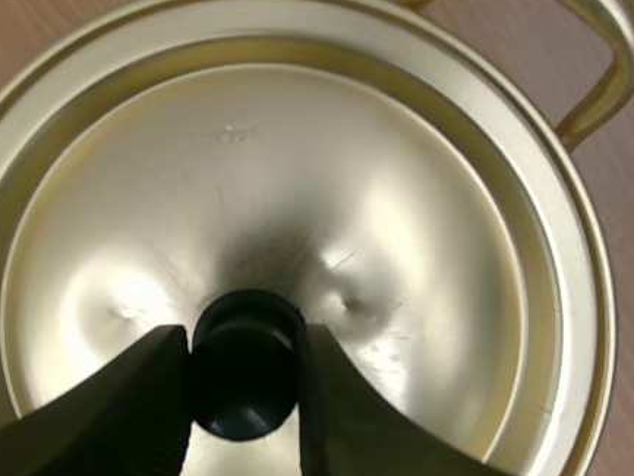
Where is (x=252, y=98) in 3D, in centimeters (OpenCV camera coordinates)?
(-1.6, -3.4, 13.7)

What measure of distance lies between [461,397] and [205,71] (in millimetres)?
104

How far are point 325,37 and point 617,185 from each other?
133mm

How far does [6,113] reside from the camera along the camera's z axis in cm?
13.4

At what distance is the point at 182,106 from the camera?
0.451 feet

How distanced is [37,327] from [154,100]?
0.07 m

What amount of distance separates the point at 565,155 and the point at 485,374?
57mm

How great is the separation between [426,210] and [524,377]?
49mm

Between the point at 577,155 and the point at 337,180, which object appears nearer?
the point at 337,180

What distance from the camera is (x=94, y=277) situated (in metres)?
0.14

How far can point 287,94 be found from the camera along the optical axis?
0.14 m

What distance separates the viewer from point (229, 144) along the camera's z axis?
0.455 ft

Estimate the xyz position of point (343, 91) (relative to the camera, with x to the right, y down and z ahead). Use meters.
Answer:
(0.006, -0.036, 0.136)

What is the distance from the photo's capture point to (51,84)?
13.3 cm

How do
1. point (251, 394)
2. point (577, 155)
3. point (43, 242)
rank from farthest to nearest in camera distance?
point (577, 155) > point (43, 242) > point (251, 394)

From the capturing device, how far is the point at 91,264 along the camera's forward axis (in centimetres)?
14.2

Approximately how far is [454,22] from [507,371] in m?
0.12

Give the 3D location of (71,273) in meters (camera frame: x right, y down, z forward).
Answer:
(-0.062, 0.009, 0.142)

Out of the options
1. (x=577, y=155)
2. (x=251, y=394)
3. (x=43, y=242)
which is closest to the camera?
(x=251, y=394)

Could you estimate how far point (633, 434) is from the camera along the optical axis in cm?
21.7

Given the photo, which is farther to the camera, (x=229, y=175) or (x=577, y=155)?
(x=577, y=155)

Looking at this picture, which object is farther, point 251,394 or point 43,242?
point 43,242

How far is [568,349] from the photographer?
0.14 meters
